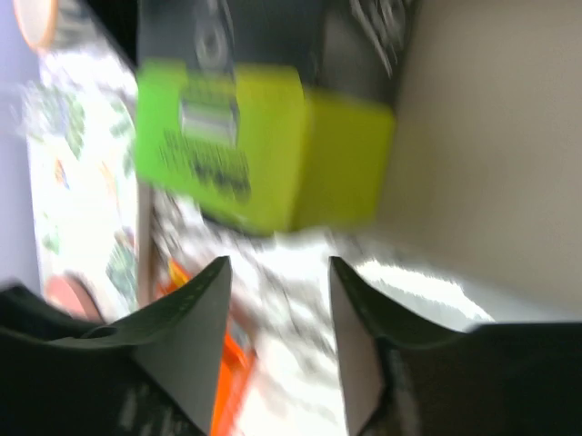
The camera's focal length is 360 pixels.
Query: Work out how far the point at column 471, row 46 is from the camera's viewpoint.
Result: I'd say 13.6 centimetres.
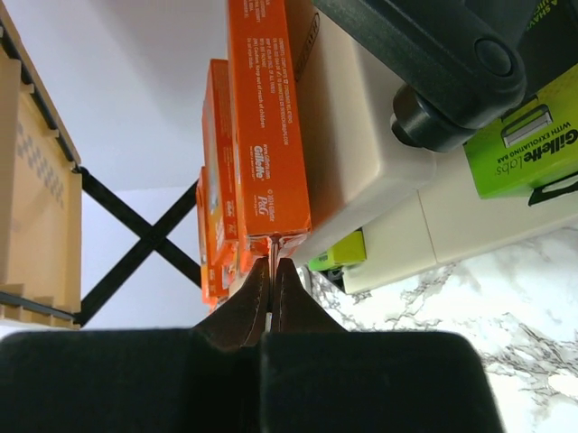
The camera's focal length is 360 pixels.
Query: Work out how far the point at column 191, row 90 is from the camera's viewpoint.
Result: I'd say 54.8 centimetres.
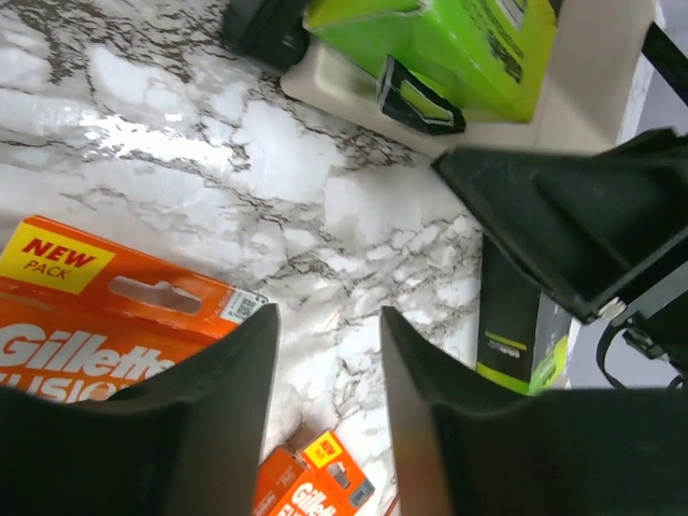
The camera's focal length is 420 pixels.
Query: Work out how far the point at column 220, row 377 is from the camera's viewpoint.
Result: I'd say 8.5 centimetres.
